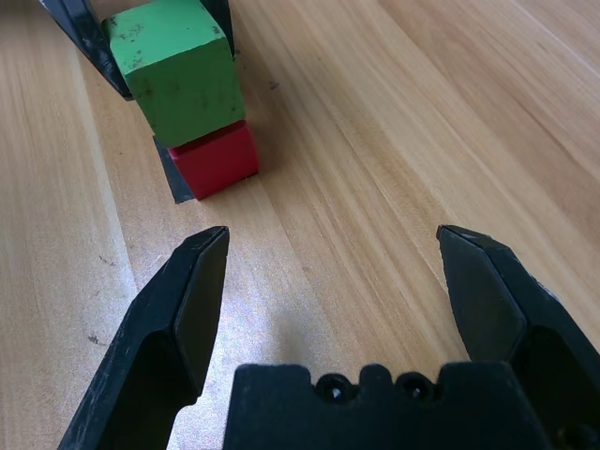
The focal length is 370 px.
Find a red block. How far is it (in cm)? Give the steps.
Position in the image: (215, 158)
Opposite edges: (182, 176), (254, 146)
Apparent size = sqrt((254 - 182)**2 + (176 - 146)**2) = 78 px
True size ~ 3.9 cm
Depth = focal length * true size / apparent size = 370 * 3.9 / 78 = 18.5 cm
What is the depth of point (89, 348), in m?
0.171
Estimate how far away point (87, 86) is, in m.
0.244
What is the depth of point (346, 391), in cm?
6.1
